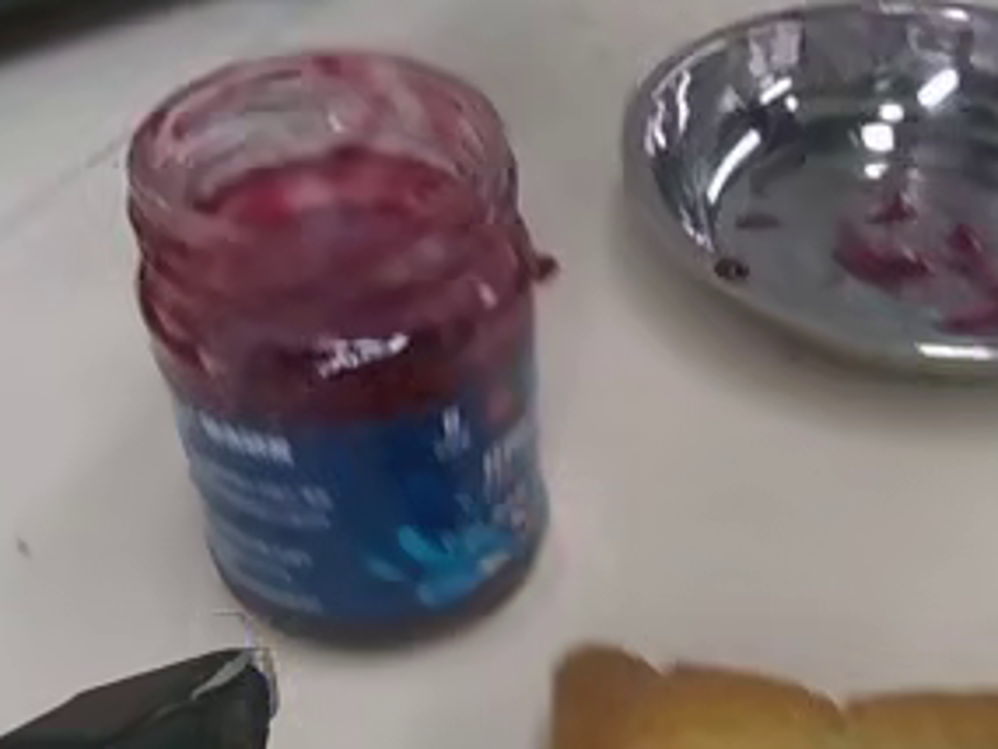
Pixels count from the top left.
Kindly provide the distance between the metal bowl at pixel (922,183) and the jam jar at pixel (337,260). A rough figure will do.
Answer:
19 centimeters
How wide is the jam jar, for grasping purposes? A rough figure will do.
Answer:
5 centimeters
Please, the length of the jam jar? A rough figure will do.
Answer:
9 centimeters
